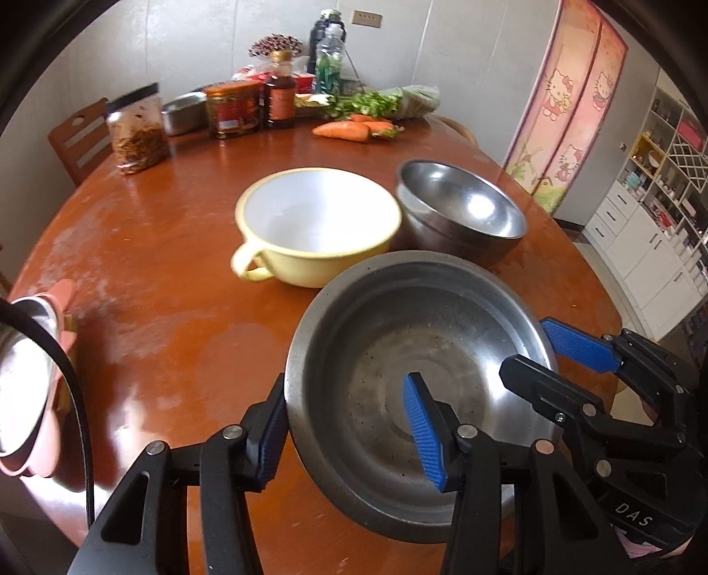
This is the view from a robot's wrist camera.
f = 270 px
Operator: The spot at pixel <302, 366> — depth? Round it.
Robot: 0.11 m.
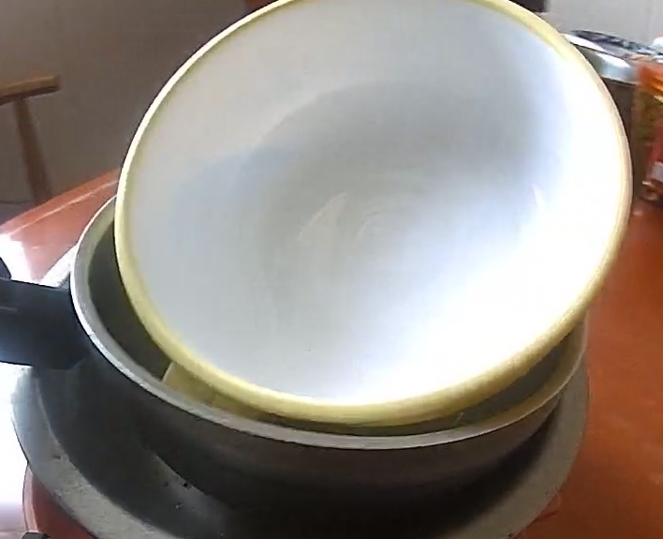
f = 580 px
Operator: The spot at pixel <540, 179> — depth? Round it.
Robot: 0.11 m.
